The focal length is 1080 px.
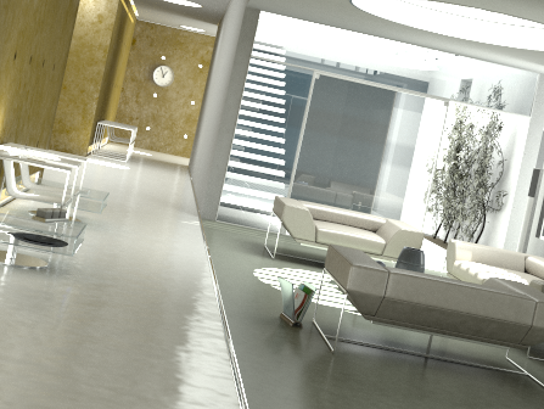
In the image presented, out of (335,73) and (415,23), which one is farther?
(335,73)

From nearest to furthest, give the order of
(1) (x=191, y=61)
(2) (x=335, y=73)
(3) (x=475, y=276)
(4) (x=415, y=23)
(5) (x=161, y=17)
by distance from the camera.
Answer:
(3) (x=475, y=276)
(4) (x=415, y=23)
(2) (x=335, y=73)
(5) (x=161, y=17)
(1) (x=191, y=61)

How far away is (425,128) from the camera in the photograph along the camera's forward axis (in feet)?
44.9

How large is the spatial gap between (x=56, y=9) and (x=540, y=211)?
5.79 metres

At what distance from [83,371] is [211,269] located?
416 centimetres

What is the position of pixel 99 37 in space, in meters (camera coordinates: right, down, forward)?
(-3.25, -3.15, 20.25)

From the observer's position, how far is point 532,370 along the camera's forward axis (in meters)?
7.71

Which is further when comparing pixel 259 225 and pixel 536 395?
pixel 259 225

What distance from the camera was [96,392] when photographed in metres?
4.88

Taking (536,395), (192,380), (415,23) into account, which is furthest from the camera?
(415,23)

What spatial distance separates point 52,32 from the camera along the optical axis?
11435 millimetres

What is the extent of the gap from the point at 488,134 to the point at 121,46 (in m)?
11.7

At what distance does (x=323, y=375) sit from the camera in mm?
6161

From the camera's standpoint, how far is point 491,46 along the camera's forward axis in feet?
39.6

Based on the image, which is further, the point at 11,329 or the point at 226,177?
the point at 226,177

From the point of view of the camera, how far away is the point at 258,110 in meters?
13.5

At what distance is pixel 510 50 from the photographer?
1202 centimetres

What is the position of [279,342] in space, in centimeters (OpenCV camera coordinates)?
(5, 86, 683)

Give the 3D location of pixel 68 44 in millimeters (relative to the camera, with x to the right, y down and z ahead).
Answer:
(-2498, -1969, 13232)

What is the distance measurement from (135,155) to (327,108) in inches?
464

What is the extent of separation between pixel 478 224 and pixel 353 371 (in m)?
8.96

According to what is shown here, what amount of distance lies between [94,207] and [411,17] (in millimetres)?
4002

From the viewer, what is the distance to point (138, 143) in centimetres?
2838
